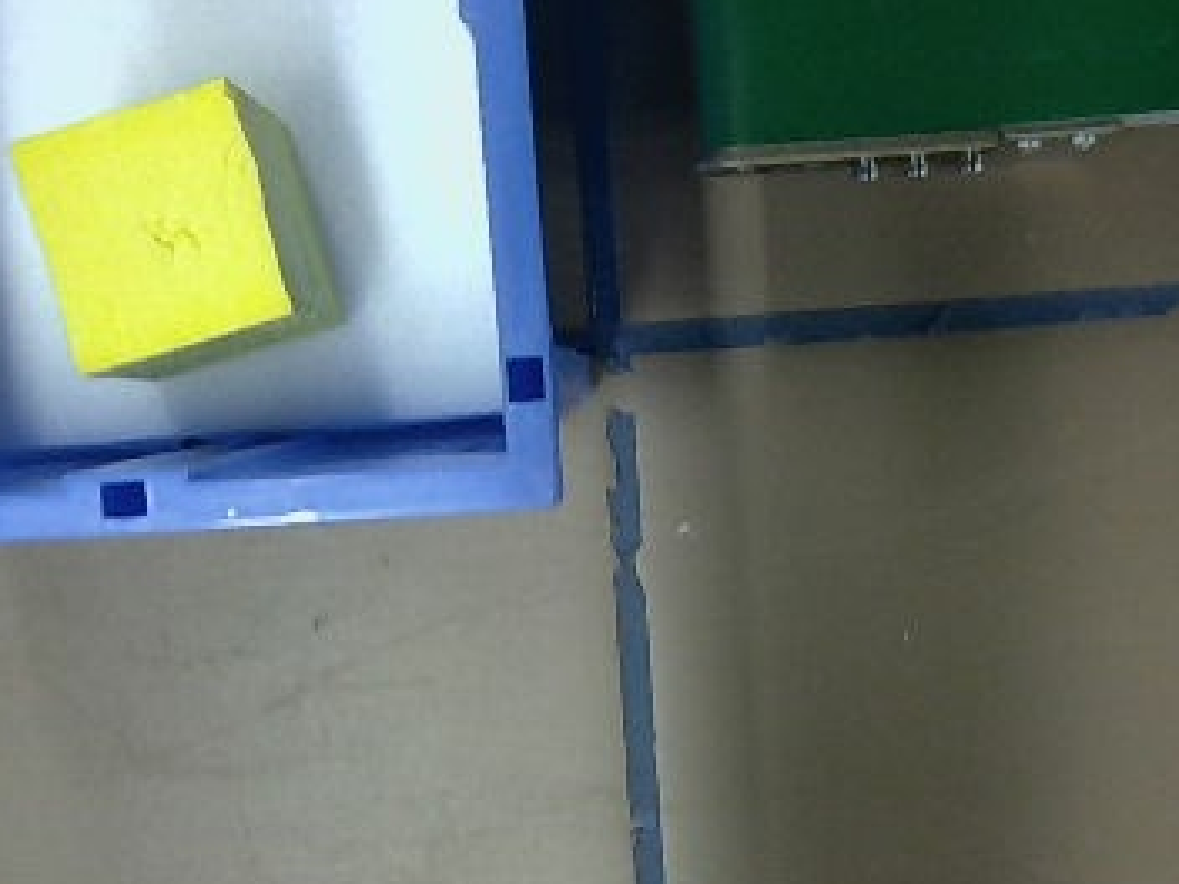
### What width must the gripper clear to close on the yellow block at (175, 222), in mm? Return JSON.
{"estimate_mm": 72}

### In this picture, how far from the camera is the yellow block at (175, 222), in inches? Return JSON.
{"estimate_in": 16.0}

